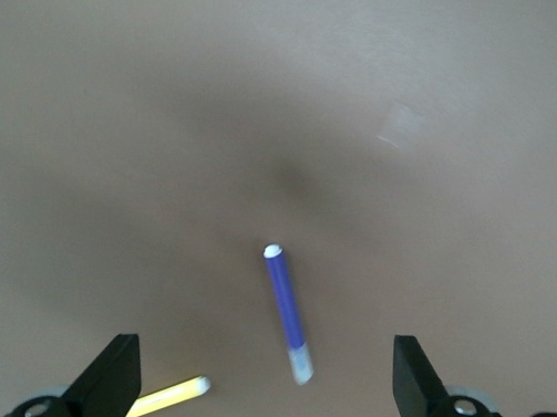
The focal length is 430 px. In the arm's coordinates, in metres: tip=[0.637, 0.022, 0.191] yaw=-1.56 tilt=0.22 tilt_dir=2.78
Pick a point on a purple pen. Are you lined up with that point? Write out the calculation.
Purple pen: pixel (302, 368)
Going straight down, the gripper lands at: (301, 189)
Error right in the picture: about 0.000 m
Error up in the picture: about -0.172 m
Picture right, in the arm's axes = (cos(yaw), sin(yaw)) = (cos(-1.56), sin(-1.56)) = (0.011, -1.000)
Picture up, in the arm's axes = (-sin(yaw), cos(yaw)) = (1.000, 0.011)
Move = error right * picture right + error up * picture up = 0.000 * (0.011, -1.000) + (-0.172) * (1.000, 0.011) = (-0.172, -0.002) m
Goal = tip + move = (0.637, 0.022) + (-0.172, -0.002) = (0.465, 0.020) m
Distance to move = sqrt((-0.172)^2 + (-0.002)^2) = 0.172 m
Lined up (within 0.02 m)? 0.172 >= 0.02, so no
